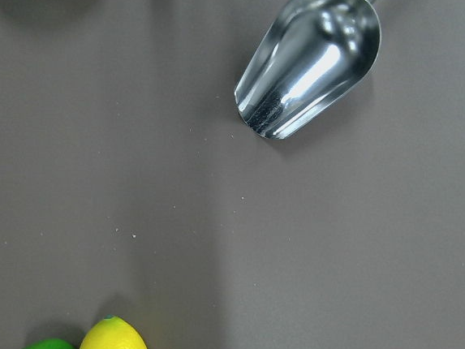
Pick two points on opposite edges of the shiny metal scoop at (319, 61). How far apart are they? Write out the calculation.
Physical size ≈ 9.4 cm
Opposite edges: (270, 27), (354, 85)
Apparent size = √((354 − 270)² + (85 − 27)²) = 102 px
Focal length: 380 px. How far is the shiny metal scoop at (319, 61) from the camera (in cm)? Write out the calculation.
Depth = focal length × physical size ÷ apparent size = 380 × 9.4 ÷ 102 = 35.0 cm
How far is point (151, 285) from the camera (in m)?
0.384
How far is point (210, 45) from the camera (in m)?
0.385
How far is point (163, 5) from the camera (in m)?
0.391
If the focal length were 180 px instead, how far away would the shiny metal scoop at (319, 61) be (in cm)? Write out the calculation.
Depth = focal length × physical size ÷ apparent size = 180 × 9.4 ÷ 102 = 16.6 cm
